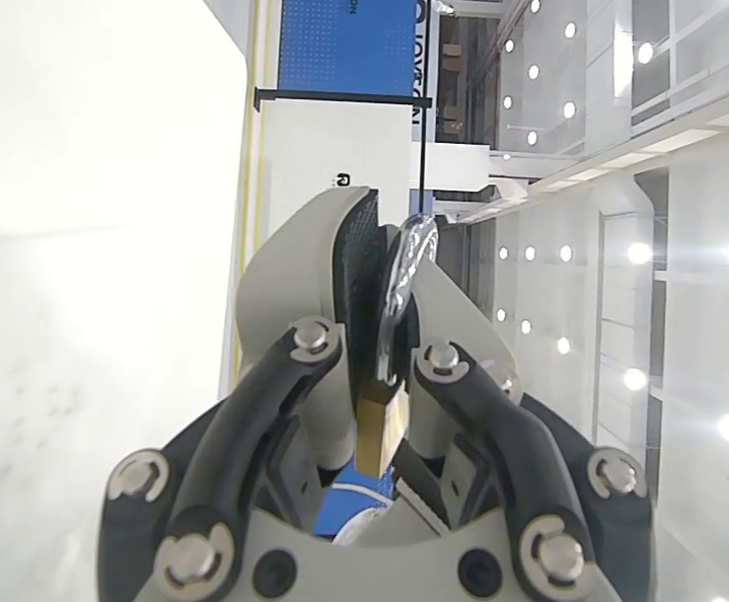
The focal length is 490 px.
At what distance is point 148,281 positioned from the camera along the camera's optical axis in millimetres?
427

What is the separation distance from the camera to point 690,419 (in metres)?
6.866

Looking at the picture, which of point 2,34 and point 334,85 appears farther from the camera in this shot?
point 334,85

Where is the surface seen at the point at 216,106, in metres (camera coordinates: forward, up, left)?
(0.533, 0.219, 0.169)

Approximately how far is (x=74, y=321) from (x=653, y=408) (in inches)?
346.76

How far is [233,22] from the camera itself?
256.5cm

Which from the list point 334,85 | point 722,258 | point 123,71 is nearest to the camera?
point 123,71

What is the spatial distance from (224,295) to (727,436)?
779.9 centimetres

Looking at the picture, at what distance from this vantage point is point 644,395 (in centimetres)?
763.9

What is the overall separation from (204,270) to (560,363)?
9.564 metres

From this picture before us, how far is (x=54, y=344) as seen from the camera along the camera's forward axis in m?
0.305

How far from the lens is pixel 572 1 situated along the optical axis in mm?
6996

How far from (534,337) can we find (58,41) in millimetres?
10337

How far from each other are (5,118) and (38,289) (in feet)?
0.317

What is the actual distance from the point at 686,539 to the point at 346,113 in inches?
308.54

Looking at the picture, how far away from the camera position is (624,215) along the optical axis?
746.7cm

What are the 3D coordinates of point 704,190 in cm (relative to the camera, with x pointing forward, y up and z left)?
(626.1, 151.1, -473.1)

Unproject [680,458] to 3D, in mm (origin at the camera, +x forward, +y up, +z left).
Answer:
(7089, -2348, -4668)

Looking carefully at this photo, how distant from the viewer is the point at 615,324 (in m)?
7.934

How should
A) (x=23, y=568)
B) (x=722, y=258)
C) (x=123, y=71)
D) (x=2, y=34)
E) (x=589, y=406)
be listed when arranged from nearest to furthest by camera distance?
(x=2, y=34)
(x=23, y=568)
(x=123, y=71)
(x=722, y=258)
(x=589, y=406)

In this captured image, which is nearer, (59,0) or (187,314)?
(59,0)

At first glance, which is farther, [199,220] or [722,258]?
[722,258]

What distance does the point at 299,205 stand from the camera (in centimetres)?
334.4
